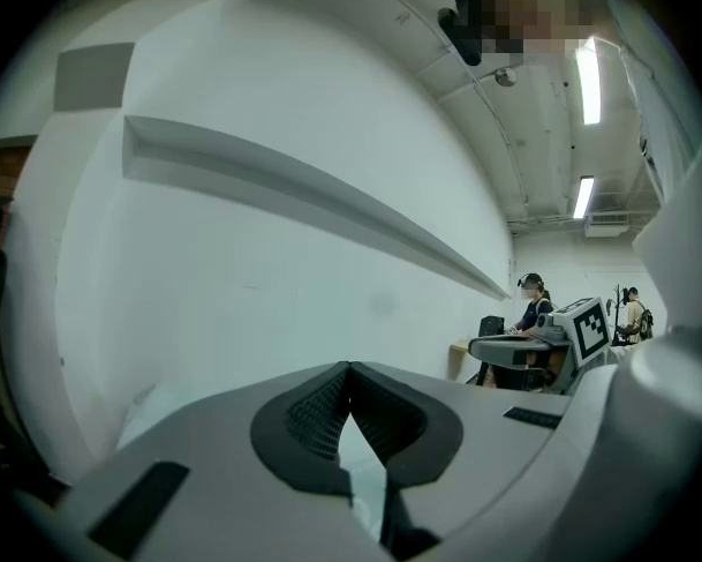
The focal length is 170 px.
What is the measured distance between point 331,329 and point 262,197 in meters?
0.60

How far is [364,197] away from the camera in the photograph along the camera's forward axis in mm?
671

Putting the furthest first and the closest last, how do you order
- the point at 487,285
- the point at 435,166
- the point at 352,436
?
the point at 487,285 → the point at 435,166 → the point at 352,436

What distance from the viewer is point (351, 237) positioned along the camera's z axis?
0.79m

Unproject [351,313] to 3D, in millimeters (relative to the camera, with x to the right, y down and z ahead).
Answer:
(0, 151, 804)

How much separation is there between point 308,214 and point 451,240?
94.4 cm

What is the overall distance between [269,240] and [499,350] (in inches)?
26.54

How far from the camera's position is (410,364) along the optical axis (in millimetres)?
1111

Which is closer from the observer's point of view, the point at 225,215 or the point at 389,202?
the point at 225,215

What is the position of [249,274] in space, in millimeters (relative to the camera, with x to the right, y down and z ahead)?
(-353, -23, 552)

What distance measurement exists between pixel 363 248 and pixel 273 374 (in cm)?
68.0

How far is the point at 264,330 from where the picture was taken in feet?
1.92

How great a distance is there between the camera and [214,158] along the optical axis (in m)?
0.44

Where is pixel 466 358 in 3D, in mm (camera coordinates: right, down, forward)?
(1413, 948, 1819)

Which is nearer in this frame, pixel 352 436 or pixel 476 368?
pixel 352 436

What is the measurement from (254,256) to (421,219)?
2.652 feet

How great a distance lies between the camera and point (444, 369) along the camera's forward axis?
1459 millimetres

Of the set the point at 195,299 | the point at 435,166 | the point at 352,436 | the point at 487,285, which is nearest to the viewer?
the point at 195,299

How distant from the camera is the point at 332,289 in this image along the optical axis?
2.441 ft

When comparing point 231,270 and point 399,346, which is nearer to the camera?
point 231,270

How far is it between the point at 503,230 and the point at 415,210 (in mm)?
2800

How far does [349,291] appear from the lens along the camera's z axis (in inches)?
31.29

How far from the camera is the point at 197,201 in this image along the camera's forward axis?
42.9cm
